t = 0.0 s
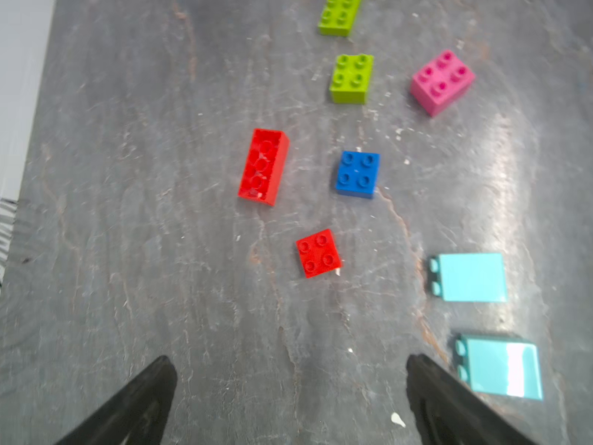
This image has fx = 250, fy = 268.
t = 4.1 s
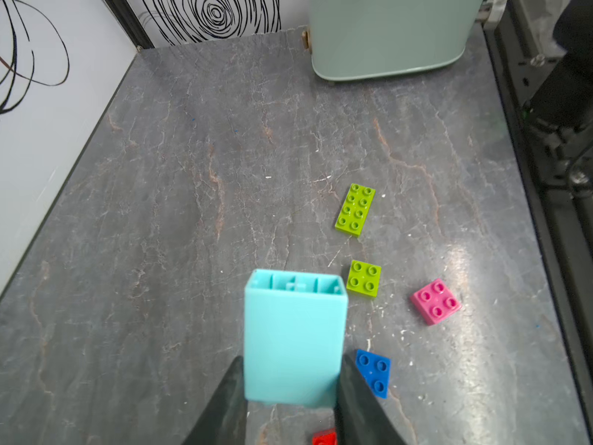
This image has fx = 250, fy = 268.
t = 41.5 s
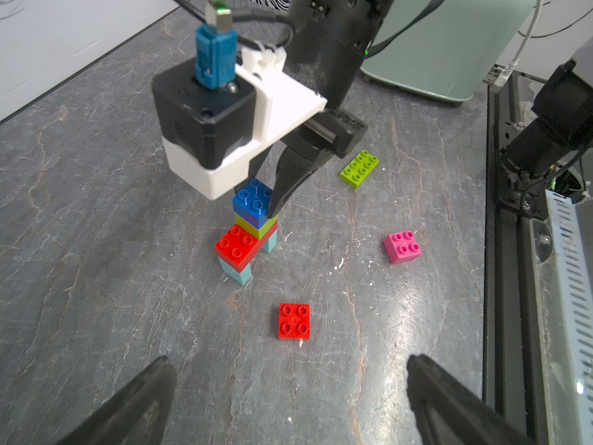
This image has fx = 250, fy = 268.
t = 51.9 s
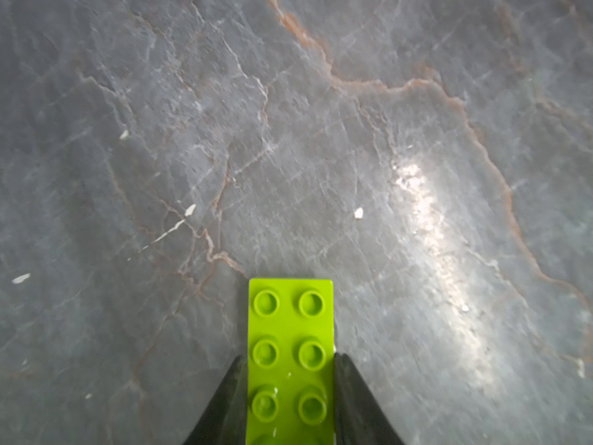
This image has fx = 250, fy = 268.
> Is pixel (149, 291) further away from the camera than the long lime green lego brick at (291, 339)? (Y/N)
Y.
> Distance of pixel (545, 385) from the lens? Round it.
Approximately 0.10 m.
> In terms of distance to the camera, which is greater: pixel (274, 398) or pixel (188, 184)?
Pixel (188, 184) lies farther out.
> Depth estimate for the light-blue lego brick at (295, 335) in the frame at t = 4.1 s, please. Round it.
The light-blue lego brick at (295, 335) in the frame at t = 4.1 s sits about 0.08 m away.
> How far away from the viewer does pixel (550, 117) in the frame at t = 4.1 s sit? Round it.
0.30 m.
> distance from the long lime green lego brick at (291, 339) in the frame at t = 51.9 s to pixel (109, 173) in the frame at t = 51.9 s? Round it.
roughly 0.11 m
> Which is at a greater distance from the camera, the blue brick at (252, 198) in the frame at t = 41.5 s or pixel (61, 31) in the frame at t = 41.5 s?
That's pixel (61, 31) in the frame at t = 41.5 s.
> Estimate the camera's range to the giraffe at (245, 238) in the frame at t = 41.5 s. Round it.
The depth is 0.25 m.
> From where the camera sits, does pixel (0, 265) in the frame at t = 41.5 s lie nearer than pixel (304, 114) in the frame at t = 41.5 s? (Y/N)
N.
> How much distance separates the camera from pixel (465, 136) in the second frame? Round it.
It's about 0.34 m away.
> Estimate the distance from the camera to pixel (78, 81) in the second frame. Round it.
That's 0.49 m.
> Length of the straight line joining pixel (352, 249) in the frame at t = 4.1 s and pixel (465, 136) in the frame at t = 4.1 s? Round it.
It comes to 0.22 m.
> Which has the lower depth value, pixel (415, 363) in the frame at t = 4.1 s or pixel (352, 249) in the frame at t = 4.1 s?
Pixel (415, 363) in the frame at t = 4.1 s is nearer.
